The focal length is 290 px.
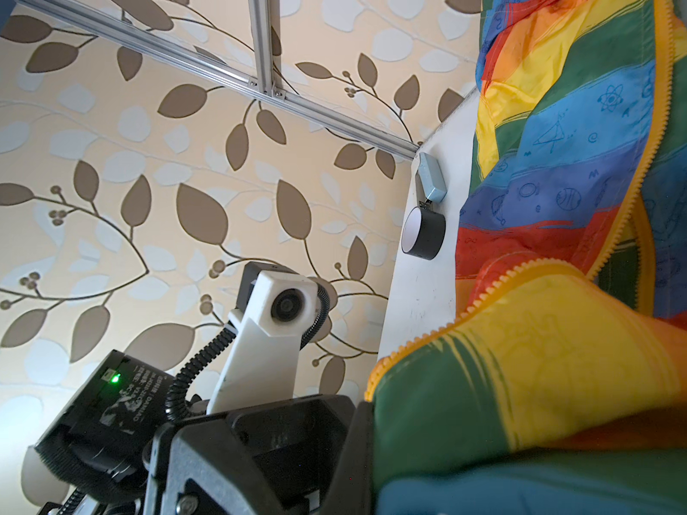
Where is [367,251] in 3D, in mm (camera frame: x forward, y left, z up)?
(788, -72, 16)

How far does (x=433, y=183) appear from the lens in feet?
1.739

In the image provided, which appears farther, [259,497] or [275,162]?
[275,162]

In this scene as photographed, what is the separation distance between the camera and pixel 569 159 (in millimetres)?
230

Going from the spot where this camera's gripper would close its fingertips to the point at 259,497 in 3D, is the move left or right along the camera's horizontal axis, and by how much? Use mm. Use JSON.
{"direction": "left", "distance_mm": 39}

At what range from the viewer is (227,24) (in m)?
0.613

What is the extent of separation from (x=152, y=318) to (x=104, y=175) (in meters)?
0.311

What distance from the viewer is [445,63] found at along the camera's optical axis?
528mm

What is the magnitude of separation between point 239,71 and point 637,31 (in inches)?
30.58

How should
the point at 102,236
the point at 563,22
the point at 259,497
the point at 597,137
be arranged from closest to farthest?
the point at 259,497 → the point at 597,137 → the point at 563,22 → the point at 102,236

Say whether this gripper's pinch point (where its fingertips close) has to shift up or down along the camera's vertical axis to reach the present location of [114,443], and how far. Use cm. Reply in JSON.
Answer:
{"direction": "down", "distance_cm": 5.5}

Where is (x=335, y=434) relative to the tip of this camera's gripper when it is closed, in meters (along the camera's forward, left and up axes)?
(0.070, 0.013, -0.044)

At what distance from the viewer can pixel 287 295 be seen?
17.3 centimetres

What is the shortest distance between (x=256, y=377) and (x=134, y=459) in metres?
0.091

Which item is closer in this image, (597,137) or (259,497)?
(259,497)

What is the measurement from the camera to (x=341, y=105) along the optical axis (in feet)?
2.426

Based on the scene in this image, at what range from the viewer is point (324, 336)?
2.447ft

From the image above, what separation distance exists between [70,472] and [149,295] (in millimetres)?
555

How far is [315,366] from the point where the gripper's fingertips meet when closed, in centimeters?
67.6

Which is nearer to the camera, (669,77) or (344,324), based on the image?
(669,77)

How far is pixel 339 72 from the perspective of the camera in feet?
2.085

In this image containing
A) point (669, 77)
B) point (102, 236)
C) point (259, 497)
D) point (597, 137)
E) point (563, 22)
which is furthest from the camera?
point (102, 236)

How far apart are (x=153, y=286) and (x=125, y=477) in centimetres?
55.6

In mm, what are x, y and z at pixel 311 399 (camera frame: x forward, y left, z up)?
(183, 18, -82)

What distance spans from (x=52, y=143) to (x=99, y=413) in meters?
0.747

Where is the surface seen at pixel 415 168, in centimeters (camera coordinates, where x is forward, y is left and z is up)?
(62.0, -16.3, 18.5)

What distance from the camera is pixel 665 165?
0.166 metres
